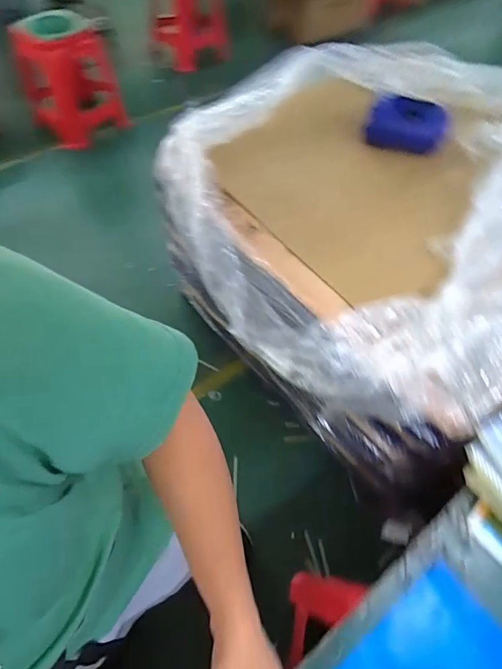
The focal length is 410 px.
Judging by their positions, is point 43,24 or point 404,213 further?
point 43,24

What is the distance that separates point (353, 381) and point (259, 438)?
2.040 ft

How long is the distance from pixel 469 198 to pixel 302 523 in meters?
0.951

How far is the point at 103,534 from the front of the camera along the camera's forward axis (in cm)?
35.2

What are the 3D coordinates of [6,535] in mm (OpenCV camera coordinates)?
(-114, 94, 190)

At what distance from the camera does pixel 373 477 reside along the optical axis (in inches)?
45.03

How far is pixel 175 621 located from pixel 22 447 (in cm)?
99.8

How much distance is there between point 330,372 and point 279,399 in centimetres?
59.5

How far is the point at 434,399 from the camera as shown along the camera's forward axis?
29.49 inches

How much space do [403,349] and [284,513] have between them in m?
0.683

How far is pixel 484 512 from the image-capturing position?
1.901 ft

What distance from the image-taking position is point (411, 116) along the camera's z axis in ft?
3.660

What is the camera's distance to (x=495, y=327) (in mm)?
793

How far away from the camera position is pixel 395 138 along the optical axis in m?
1.132

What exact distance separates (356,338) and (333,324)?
0.054 meters

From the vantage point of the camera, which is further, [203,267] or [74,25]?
[74,25]

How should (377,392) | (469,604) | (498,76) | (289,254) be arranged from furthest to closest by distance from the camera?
(498,76) > (289,254) > (377,392) > (469,604)

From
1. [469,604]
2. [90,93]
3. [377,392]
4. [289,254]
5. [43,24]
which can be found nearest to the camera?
[469,604]

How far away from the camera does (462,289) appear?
79.2 centimetres

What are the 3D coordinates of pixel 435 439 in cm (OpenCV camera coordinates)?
(35.0, 20.0, 77.9)

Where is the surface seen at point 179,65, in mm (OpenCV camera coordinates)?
(-417, -1561, 2378)

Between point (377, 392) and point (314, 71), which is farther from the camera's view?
point (314, 71)

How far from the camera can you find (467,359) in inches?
28.36
